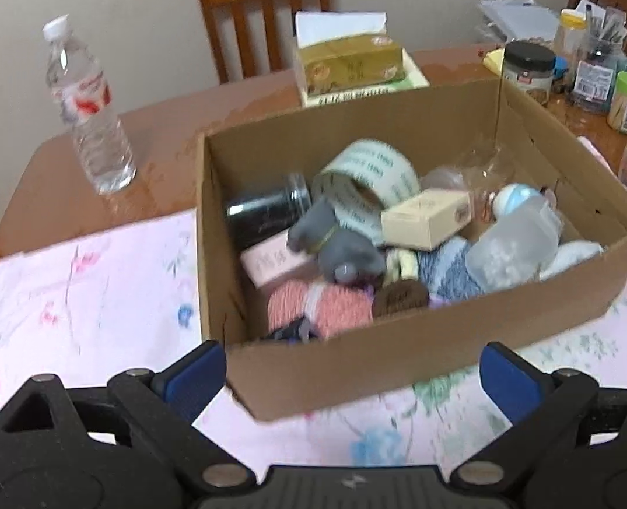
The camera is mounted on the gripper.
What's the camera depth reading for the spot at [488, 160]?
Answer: 16.9 inches
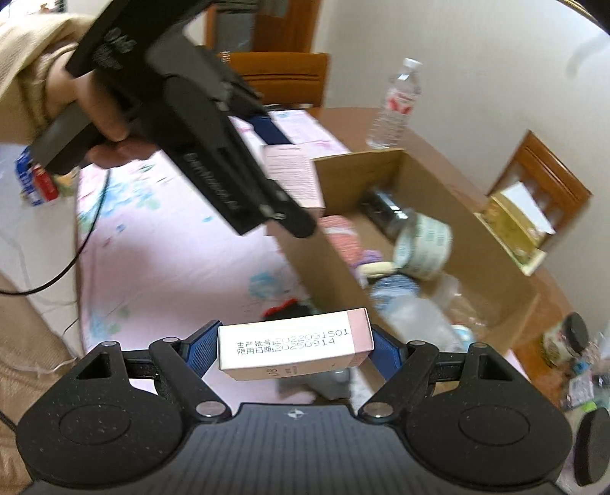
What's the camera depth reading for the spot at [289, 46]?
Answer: 69.4 inches
